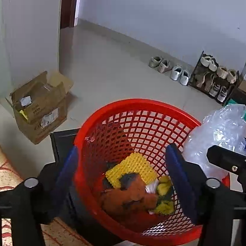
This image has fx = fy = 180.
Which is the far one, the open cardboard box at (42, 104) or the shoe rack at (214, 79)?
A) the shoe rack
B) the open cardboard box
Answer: A
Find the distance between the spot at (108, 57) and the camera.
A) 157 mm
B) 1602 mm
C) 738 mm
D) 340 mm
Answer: B
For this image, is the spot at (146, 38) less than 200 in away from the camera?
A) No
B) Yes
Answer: B
